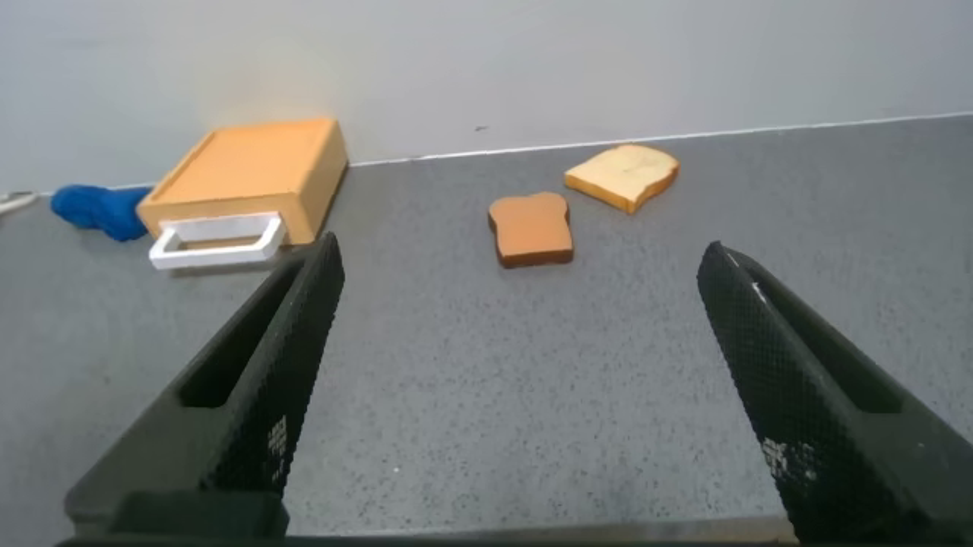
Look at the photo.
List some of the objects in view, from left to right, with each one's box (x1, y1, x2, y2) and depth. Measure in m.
blue cloth: [50, 185, 151, 242]; 0.673 m
orange box with white handle: [137, 119, 348, 269]; 0.568 m
brown toy bread slice: [490, 191, 573, 267]; 0.562 m
yellow bread slice: [566, 144, 680, 214]; 0.635 m

